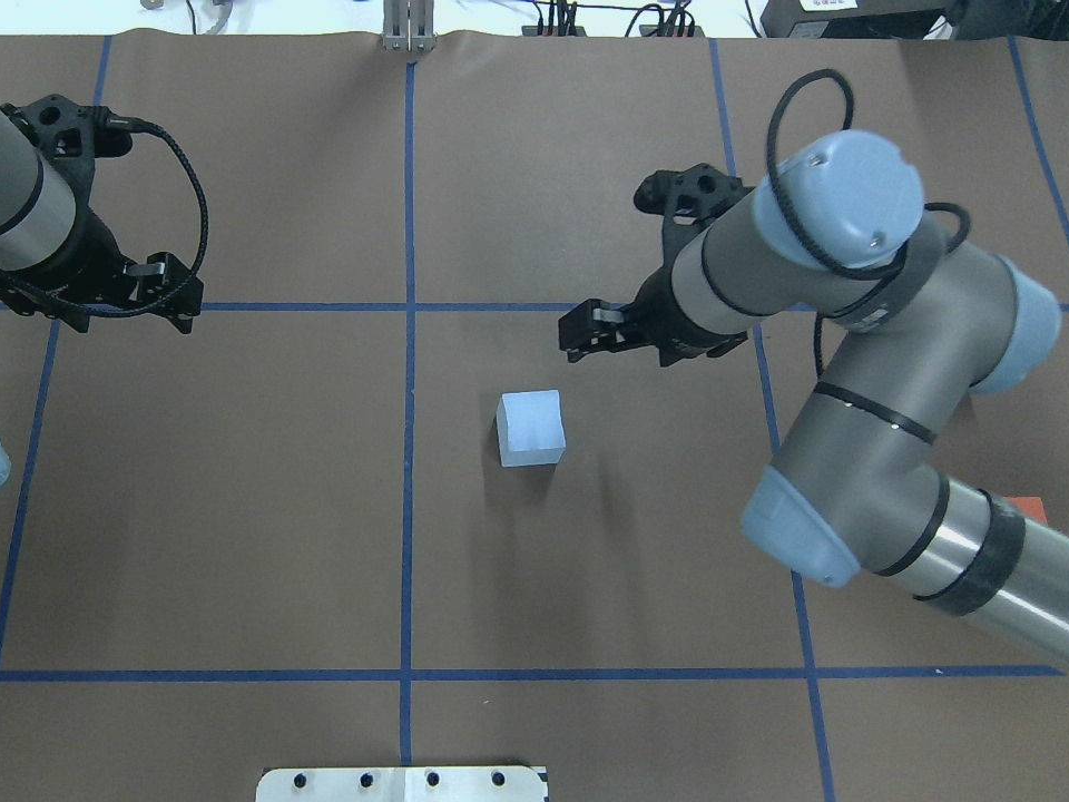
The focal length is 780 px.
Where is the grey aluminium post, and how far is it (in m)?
(408, 26), 0.991 m
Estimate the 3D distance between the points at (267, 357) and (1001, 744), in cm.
82.9
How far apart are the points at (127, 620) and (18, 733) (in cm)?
13.5
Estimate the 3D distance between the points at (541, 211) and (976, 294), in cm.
55.5
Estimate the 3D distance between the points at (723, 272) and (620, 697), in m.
0.448
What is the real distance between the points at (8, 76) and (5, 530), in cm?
60.5
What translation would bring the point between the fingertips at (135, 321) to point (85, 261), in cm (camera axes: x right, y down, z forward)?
2.3, -2.5, -15.0
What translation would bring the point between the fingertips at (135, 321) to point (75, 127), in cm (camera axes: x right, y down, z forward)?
1.2, -11.8, -14.0
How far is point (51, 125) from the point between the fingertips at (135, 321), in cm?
18.4
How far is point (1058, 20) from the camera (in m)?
1.130
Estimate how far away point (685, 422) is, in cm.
85.4
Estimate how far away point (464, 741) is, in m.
0.739
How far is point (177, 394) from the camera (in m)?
0.858
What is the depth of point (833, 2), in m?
1.120
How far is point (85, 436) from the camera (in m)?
0.837
